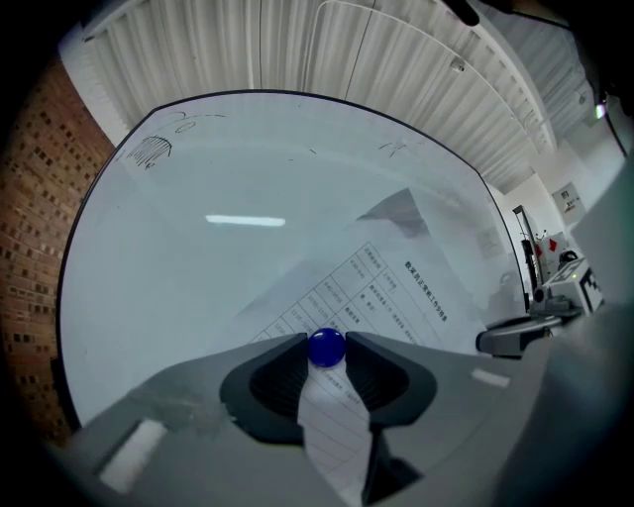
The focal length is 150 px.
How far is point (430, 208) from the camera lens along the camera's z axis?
225 millimetres

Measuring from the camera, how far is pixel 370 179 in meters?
0.203

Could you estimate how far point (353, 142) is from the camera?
222mm

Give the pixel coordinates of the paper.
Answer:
[396,297]

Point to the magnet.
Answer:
(326, 348)
